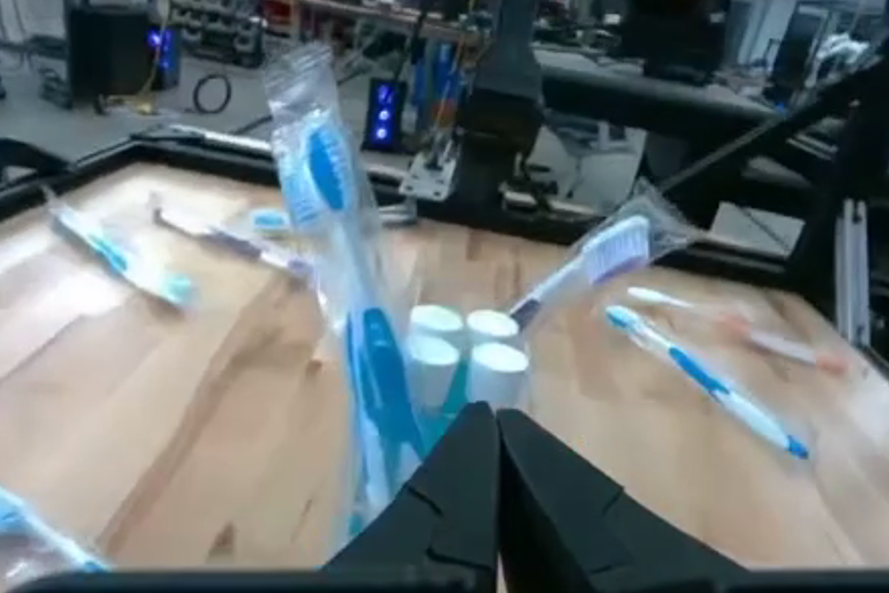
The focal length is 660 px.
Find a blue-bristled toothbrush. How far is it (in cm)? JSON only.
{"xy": [762, 424], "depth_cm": 41.8}
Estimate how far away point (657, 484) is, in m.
0.36
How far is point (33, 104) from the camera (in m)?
4.10
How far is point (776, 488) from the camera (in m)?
0.38
